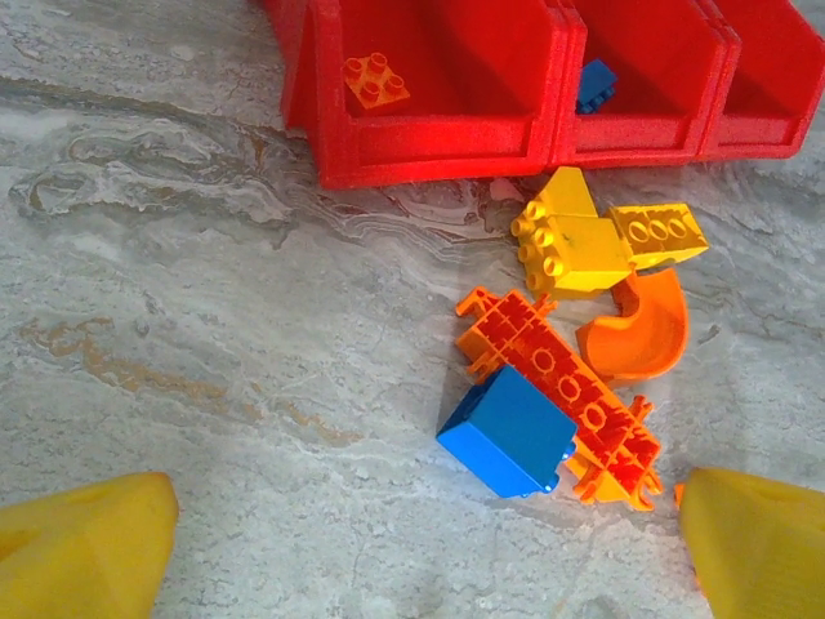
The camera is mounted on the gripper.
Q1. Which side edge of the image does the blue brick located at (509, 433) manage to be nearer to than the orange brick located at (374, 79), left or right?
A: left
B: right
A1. B

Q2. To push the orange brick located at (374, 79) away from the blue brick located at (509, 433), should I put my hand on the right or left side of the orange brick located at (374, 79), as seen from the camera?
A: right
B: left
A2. A

